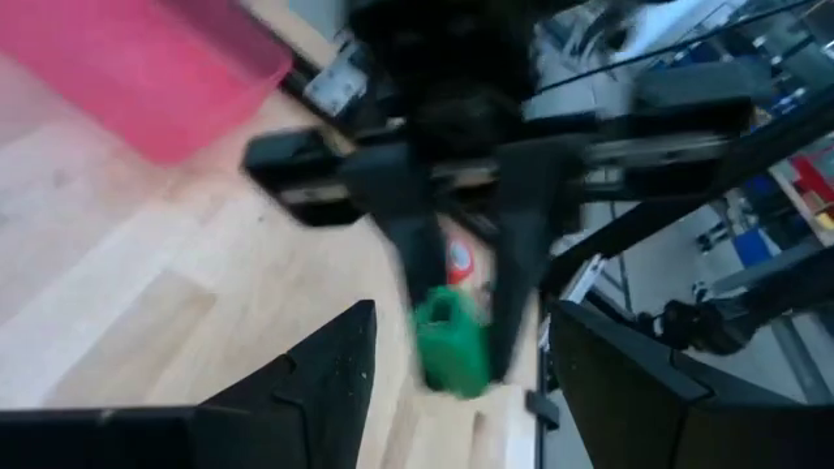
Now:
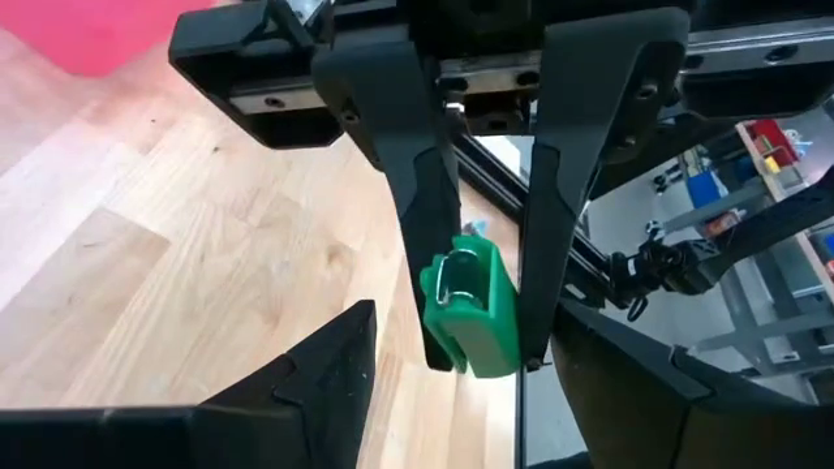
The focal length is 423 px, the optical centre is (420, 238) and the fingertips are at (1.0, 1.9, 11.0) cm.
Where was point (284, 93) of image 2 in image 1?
[318, 188]
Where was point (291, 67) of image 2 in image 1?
[324, 170]
